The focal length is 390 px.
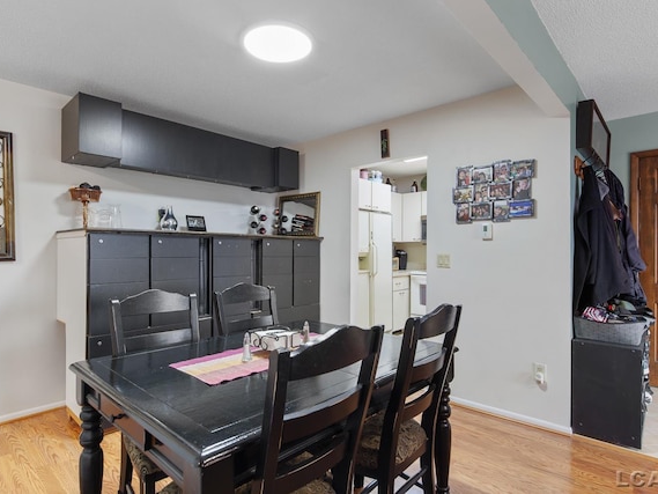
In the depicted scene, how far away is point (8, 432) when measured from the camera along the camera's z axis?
254 cm

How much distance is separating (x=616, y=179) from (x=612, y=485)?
7.32 feet

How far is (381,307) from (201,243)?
2.45 meters

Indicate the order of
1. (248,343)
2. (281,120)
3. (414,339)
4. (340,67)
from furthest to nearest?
(281,120)
(340,67)
(248,343)
(414,339)

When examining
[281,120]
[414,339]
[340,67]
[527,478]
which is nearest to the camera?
[414,339]

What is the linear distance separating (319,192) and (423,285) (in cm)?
210

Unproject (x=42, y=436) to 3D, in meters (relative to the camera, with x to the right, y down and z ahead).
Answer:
(-1.87, 1.24, 2.48)

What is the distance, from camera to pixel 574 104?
267 centimetres

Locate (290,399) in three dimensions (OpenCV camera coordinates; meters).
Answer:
(-0.12, 0.48, 1.24)

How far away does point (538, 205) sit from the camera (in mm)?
2716

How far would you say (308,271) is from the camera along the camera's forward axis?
3975mm

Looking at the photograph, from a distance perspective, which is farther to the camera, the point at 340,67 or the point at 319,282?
the point at 319,282

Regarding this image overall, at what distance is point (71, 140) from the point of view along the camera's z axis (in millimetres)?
2740

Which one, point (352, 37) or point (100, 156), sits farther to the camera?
point (100, 156)

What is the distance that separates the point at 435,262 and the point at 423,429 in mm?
1708

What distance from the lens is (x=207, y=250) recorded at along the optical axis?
317cm

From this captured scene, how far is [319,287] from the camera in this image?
410 centimetres

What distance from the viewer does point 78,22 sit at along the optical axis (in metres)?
1.97

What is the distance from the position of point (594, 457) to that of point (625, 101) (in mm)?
2611

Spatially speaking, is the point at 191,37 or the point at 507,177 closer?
the point at 191,37

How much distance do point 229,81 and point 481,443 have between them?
9.50ft

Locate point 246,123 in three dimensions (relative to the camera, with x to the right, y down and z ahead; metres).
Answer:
(-0.75, -1.13, 3.53)

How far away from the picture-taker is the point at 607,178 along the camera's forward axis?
3099 mm
